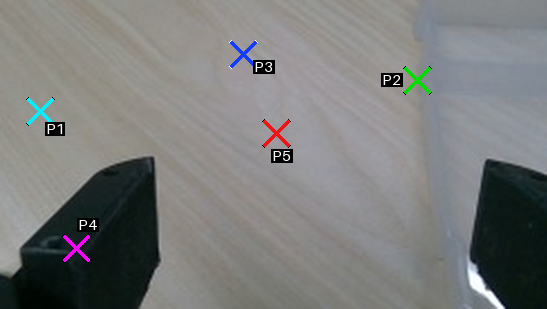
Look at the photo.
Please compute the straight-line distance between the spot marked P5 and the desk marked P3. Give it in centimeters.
They're about 4.6 centimetres apart.
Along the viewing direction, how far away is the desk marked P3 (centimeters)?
I'd estimate 21.9 centimetres.
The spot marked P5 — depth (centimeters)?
19.6 centimetres or so.
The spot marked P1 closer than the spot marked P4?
Nope.
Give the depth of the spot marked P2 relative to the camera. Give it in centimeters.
Roughly 20.9 centimetres.
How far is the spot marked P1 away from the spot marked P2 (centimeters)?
It's about 16.4 centimetres.
